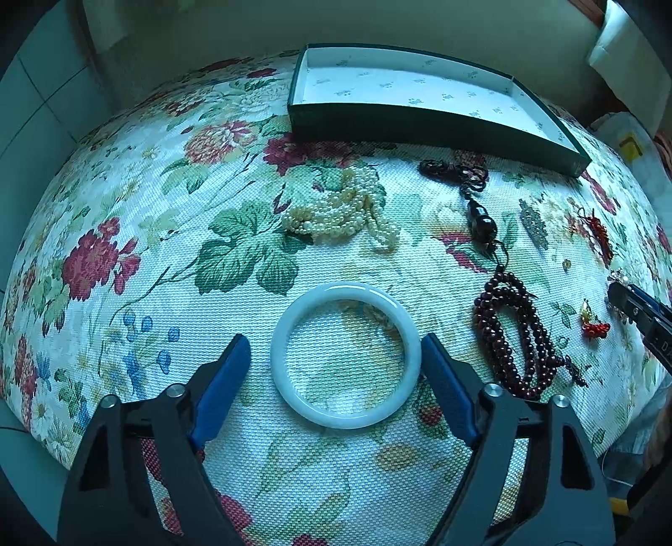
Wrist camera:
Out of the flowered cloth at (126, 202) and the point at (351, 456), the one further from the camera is the flowered cloth at (126, 202).
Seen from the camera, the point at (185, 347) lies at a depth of 0.117 meters.
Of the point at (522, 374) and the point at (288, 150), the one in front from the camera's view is the point at (522, 374).
